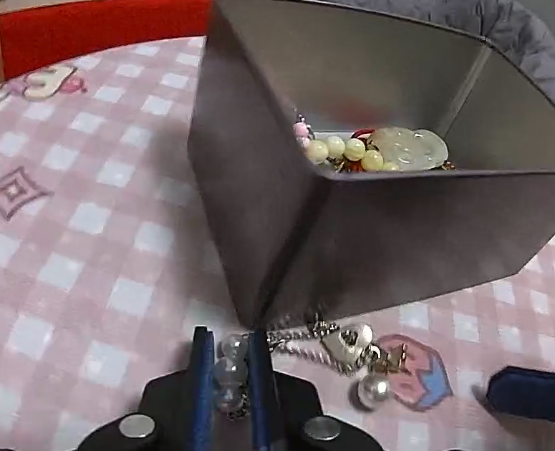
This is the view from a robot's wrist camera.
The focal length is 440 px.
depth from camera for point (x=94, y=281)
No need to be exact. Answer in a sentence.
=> The camera is 129 millimeters from point (x=94, y=281).
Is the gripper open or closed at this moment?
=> Nearly closed, around some beads
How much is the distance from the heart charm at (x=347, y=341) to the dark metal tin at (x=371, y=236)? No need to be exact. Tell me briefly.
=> Around 47 millimeters, point to point.
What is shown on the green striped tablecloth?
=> The tablecloth is not green and striped; it is pink and white with a checked pattern, and it bears some printed drawings.
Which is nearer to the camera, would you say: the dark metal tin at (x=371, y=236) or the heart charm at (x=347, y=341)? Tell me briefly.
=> Looks like the dark metal tin.
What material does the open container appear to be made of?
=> The container appears to be made of grey metal.
